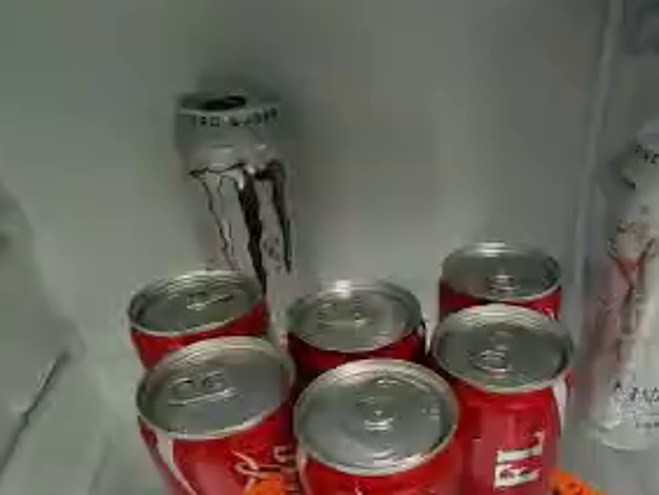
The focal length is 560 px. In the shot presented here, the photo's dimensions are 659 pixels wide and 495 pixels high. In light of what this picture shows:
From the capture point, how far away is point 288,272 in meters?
0.34

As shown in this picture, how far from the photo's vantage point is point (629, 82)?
1.149 feet

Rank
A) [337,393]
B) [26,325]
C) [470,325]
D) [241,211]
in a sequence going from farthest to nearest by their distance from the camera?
[26,325]
[241,211]
[470,325]
[337,393]

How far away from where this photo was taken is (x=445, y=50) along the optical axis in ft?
1.17

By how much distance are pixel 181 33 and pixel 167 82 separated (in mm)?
26

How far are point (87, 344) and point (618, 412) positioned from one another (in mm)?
350

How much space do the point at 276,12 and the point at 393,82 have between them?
0.07 m

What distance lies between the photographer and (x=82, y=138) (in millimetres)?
366

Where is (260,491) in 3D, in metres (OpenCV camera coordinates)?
(-0.023, 0.076, 0.168)

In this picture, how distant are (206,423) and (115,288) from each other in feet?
0.81

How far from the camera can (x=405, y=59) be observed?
357 mm

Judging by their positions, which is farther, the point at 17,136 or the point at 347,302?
the point at 17,136

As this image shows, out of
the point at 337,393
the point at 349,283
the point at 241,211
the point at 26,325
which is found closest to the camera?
the point at 337,393

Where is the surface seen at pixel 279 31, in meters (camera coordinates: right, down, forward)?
(-0.024, -0.112, 0.350)

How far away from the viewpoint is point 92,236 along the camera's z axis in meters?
0.39

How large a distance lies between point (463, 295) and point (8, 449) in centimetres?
26.2

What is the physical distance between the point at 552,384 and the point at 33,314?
1.039ft

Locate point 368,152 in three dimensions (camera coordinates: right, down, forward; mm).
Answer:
(26, -56, 375)

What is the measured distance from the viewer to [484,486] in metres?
0.19

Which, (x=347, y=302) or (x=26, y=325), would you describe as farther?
(x=26, y=325)

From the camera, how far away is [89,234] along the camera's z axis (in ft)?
1.27

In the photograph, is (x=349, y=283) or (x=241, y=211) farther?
(x=241, y=211)

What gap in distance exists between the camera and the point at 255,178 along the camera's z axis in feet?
1.02
